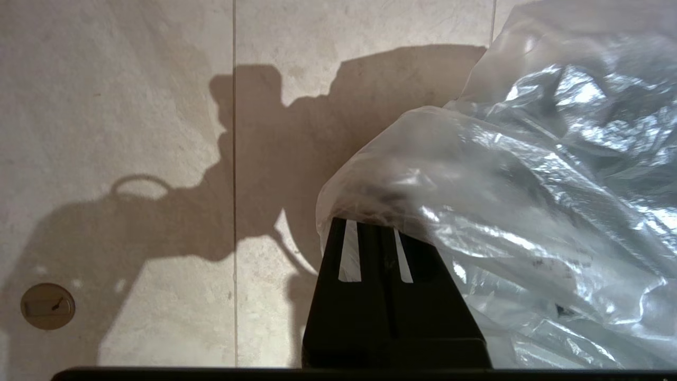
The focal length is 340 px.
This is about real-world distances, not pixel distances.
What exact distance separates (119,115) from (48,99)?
0.07 meters

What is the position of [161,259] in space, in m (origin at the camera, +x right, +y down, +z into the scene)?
(-0.217, 0.082, 0.425)

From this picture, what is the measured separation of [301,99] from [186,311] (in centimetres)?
30.4

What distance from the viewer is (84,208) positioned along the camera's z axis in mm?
409

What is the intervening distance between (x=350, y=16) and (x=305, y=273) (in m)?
0.32

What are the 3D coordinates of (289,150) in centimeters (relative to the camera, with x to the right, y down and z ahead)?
(-5.7, -5.4, 42.3)

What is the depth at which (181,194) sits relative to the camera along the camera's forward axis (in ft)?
1.37

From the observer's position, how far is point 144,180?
412 mm

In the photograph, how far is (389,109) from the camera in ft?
1.40

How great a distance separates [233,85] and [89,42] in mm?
160

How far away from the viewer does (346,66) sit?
1.357 feet

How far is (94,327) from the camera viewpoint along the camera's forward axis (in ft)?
1.40

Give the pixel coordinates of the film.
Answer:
(529, 185)

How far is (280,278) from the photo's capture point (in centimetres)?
44.2

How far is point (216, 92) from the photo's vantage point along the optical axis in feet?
1.33
